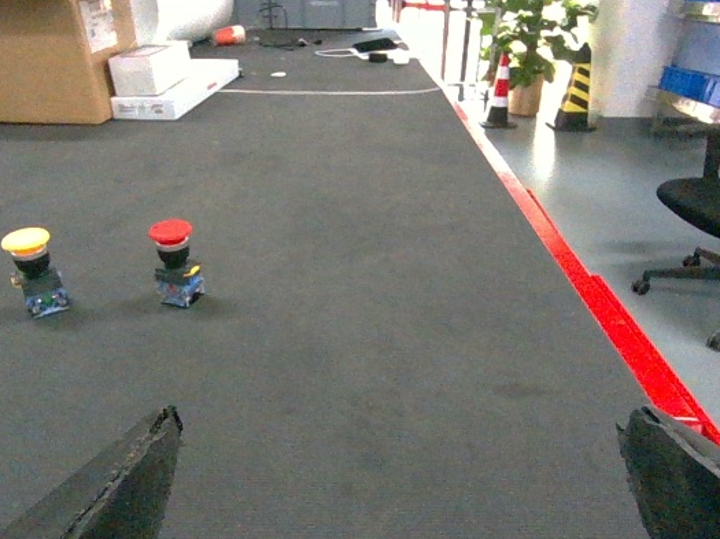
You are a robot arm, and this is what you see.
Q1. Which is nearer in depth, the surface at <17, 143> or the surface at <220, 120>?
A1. surface at <17, 143>

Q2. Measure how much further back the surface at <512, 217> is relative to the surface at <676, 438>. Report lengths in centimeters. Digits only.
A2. 66.9

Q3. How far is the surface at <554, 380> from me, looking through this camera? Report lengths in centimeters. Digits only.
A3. 44.9

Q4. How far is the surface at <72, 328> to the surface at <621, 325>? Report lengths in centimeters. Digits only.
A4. 51.2

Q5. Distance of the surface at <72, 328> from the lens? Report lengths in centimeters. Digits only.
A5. 49.3

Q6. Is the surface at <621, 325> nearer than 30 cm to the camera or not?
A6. nope

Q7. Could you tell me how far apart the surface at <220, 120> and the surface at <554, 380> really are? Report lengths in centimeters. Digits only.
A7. 96.7

